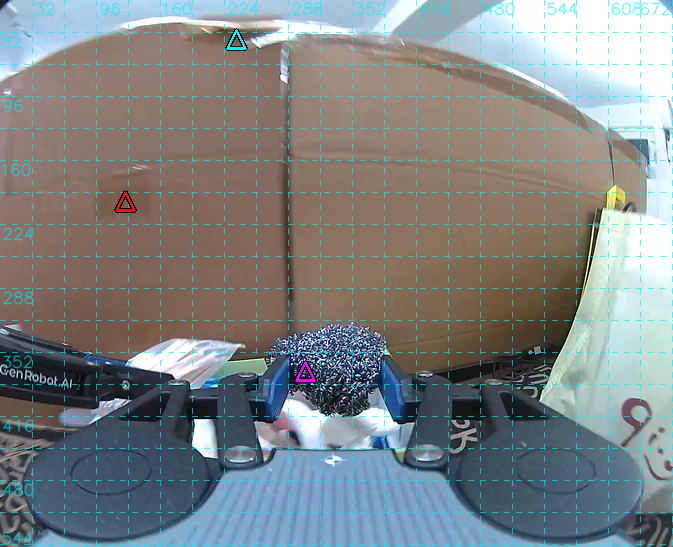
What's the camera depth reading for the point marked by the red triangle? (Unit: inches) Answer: 10.6 in
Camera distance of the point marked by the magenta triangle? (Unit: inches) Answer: 4.9 in
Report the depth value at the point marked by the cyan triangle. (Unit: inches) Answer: 10.2 in
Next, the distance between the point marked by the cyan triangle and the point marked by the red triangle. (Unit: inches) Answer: 8.2 in
